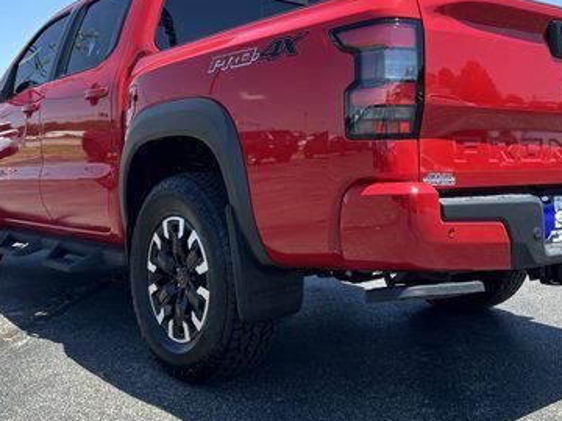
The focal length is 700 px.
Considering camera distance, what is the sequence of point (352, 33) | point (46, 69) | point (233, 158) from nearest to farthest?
point (352, 33) < point (233, 158) < point (46, 69)

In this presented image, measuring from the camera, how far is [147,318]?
138 inches

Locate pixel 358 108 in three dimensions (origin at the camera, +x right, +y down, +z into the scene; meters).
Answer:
(0.26, -0.35, 2.35)

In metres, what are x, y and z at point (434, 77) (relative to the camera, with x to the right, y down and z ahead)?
(0.53, -0.46, 2.37)

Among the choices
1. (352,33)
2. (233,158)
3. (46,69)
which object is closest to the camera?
(352,33)

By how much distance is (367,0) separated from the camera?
2389 mm

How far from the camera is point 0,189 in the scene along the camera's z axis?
526 centimetres

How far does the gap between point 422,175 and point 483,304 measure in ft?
7.56

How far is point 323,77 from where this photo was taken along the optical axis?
8.08 ft

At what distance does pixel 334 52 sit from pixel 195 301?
4.48 ft

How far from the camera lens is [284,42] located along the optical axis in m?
2.62

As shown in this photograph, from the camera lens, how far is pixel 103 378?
343 centimetres

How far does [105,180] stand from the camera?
12.8ft

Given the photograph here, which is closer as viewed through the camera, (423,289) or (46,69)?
(423,289)

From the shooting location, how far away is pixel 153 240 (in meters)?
3.49

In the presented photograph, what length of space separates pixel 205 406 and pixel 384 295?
40.2 inches

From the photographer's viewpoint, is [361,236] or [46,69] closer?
[361,236]

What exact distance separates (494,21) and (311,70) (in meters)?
0.74

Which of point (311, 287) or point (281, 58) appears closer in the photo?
point (281, 58)

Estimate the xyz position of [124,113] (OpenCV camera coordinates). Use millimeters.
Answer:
(-812, -512, 3726)

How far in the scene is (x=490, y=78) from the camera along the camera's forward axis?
100.0 inches

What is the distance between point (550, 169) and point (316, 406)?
138 centimetres

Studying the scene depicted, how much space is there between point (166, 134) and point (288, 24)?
0.88 metres
